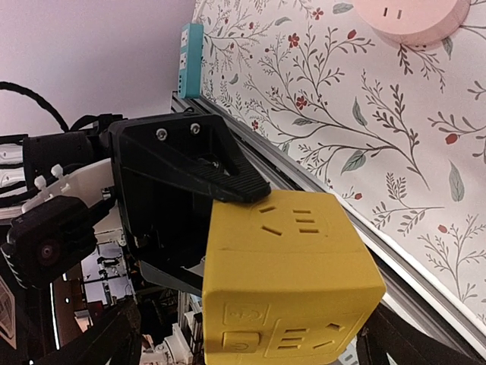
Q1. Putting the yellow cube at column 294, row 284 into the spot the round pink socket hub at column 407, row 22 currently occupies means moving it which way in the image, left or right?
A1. right

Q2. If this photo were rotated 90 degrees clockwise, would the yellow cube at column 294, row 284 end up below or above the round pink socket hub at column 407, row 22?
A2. above

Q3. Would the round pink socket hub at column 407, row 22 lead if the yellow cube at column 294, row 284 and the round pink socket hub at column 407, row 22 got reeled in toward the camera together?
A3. no

